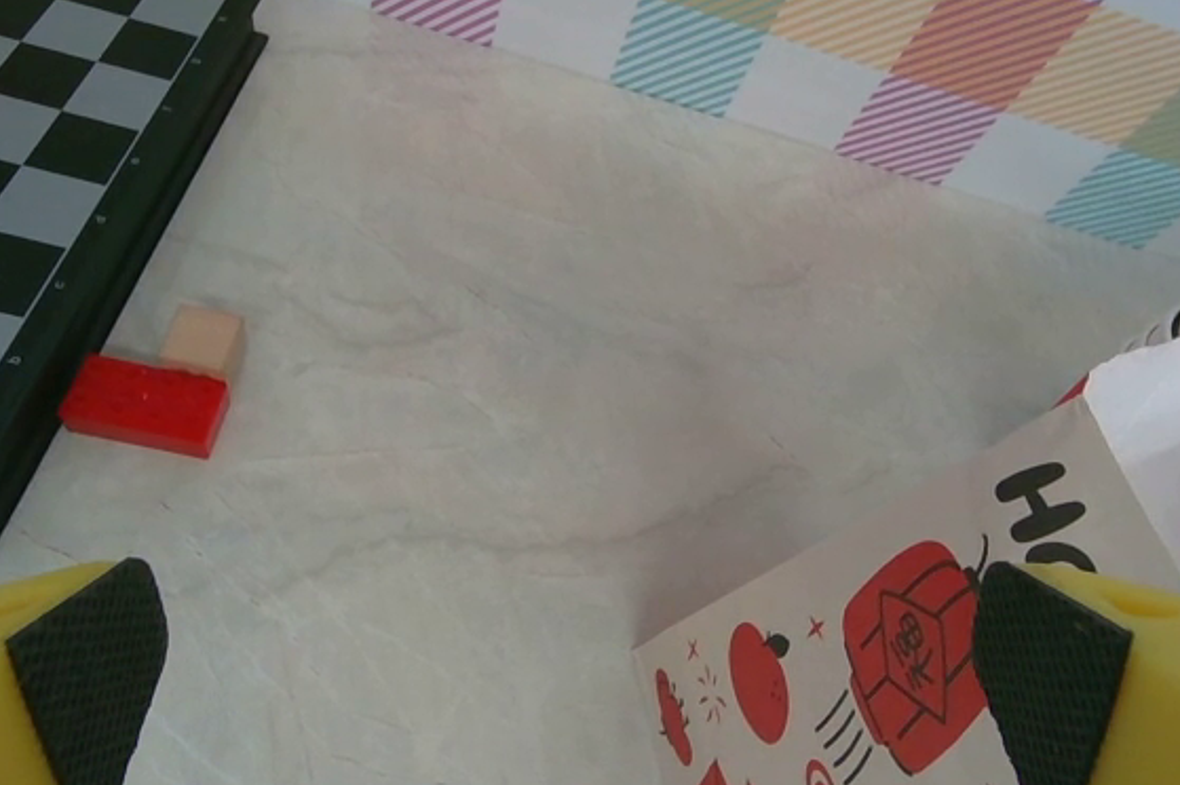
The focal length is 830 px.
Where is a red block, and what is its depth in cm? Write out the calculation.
Position in the image: (121, 399)
Edges: (69, 390), (221, 420)
Size in pixels = √((221 − 69)² + (420 − 390)²) = 155 px
Actual size ≈ 6.5 cm
Depth = focal length × actual size / size in pixels = 830 × 6.5 / 155 = 34.8 cm
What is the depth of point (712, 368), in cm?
48.0
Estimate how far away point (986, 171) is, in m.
0.608
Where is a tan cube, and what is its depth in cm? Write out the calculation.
Position in the image: (205, 340)
Edges: (169, 331), (244, 352)
Size in pixels = √((244 − 169)² + (352 − 331)²) = 78 px
Actual size ≈ 3.4 cm
Depth = focal length × actual size / size in pixels = 830 × 3.4 / 78 = 36.2 cm
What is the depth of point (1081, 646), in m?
0.076
